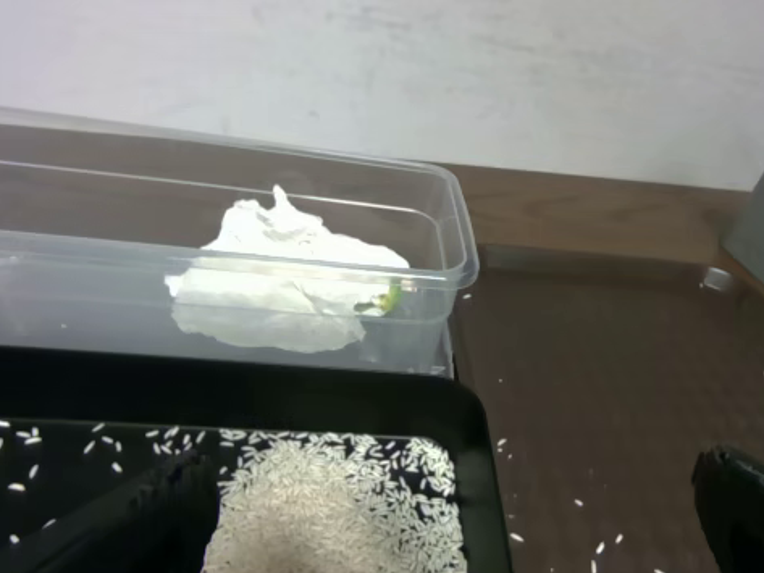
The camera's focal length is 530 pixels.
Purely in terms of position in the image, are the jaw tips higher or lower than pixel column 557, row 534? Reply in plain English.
The jaw tips are higher in the image.
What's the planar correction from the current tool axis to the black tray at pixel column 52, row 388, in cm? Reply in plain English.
The in-plane displacement from the gripper axis to the black tray at pixel column 52, row 388 amounts to 19.2cm left and 8.0cm down.
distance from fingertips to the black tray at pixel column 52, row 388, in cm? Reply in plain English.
The black tray at pixel column 52, row 388 is located 24.7cm from the end effector's fingertips.
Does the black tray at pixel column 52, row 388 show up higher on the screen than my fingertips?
Yes.
